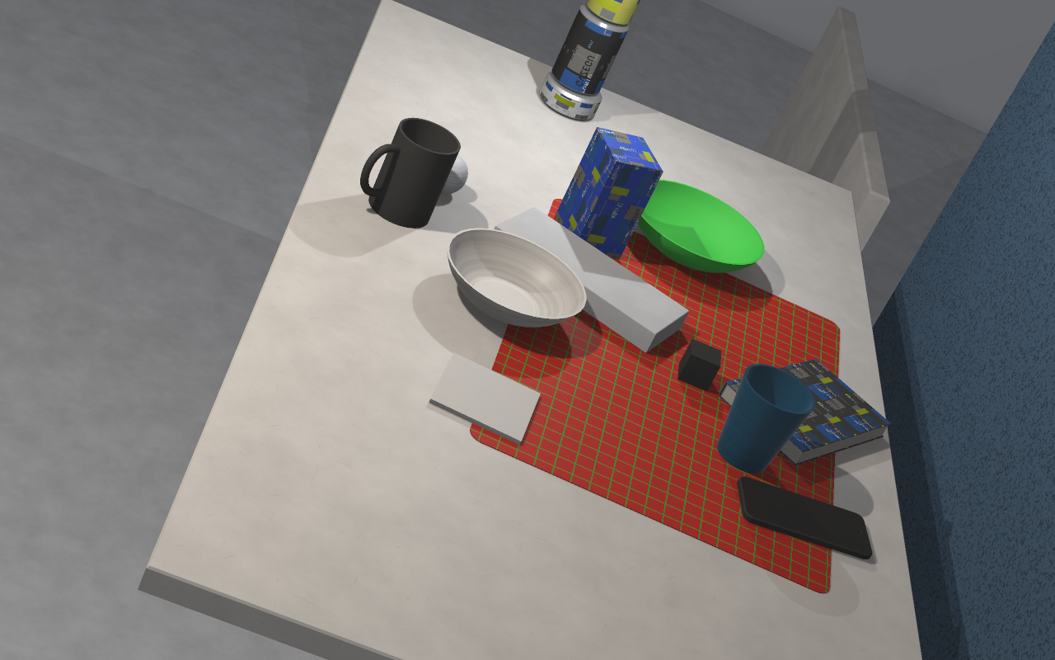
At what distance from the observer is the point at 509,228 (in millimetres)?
2279

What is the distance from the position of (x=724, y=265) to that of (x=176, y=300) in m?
1.22

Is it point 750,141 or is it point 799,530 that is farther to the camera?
point 750,141

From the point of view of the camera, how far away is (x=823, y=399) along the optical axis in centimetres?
225.6

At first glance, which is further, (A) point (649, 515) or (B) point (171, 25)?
(B) point (171, 25)

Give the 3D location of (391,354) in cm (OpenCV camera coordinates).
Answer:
(-14.3, 2.6, 201.1)

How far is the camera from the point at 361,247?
216.6 centimetres

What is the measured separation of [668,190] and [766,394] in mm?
488

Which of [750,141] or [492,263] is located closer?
[492,263]

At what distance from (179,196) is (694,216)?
4.397 ft

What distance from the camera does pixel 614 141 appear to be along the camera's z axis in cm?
233.7

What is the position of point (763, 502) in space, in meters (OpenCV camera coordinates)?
(0.253, 0.184, 2.044)

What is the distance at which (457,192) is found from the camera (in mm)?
2366

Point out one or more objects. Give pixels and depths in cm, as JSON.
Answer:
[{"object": "block", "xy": [699, 365], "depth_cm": 218.9}, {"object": "mug", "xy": [411, 172], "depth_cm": 220.5}]

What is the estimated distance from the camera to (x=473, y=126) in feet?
8.32

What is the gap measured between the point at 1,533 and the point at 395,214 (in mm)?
819

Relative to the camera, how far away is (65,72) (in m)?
3.76

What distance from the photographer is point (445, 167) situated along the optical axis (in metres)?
2.21
